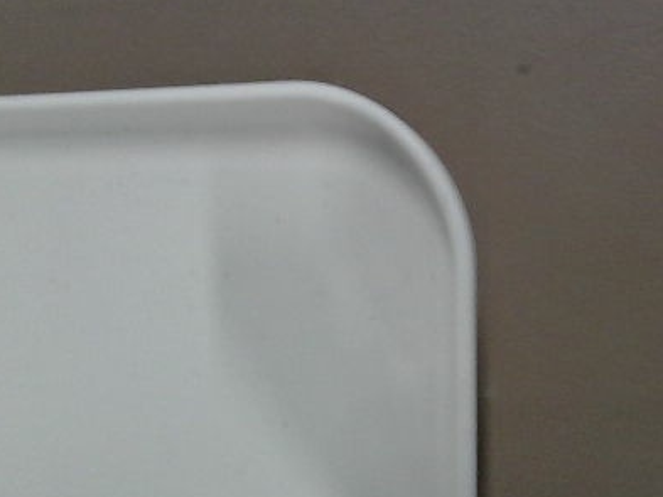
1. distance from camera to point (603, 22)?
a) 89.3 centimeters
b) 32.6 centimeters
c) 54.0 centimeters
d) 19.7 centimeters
d)
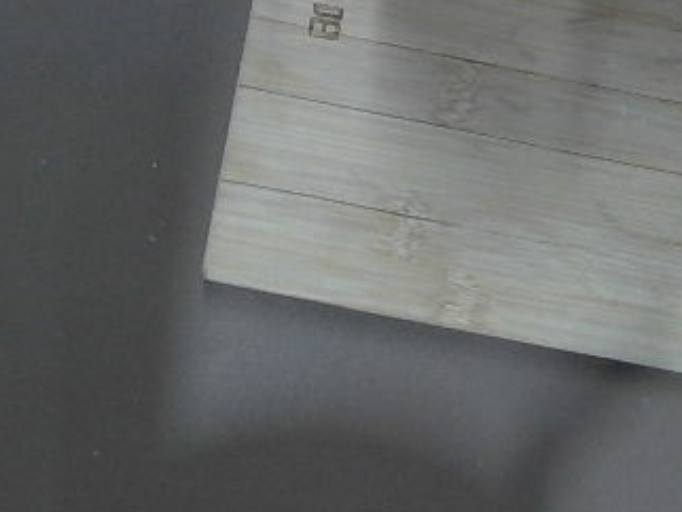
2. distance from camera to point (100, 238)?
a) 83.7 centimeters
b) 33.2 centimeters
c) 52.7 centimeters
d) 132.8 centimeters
b)
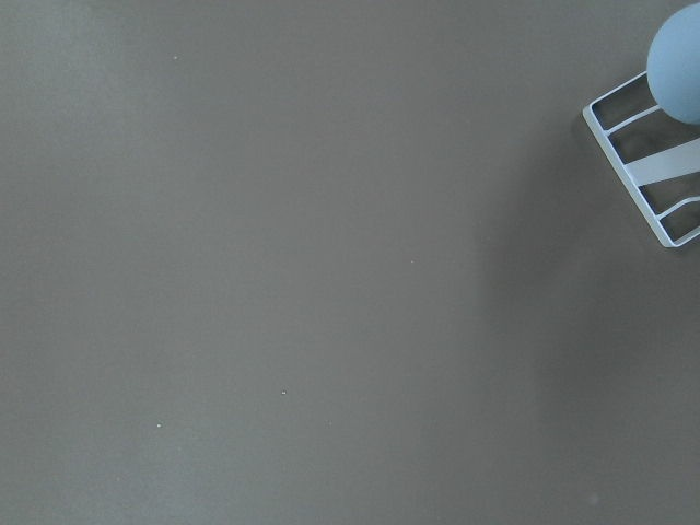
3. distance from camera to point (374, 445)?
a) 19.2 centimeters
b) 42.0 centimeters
b)
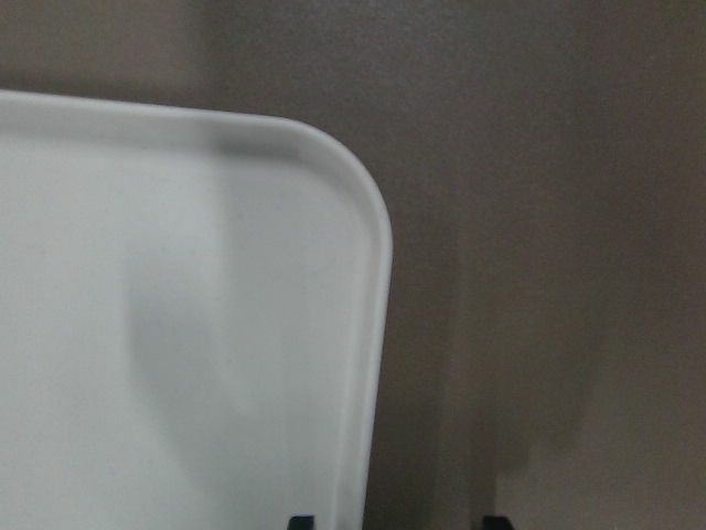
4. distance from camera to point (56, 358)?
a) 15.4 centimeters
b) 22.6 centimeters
a)
